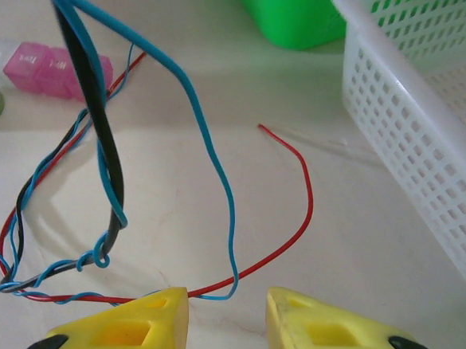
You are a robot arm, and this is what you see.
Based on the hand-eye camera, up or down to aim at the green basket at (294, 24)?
up

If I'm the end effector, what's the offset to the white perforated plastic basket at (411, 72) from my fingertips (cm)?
right 9.5 cm / up 5.5 cm / forward 10.3 cm

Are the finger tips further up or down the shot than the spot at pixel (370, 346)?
up

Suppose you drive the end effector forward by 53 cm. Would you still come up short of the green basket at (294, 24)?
no

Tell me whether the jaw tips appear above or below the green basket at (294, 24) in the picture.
below

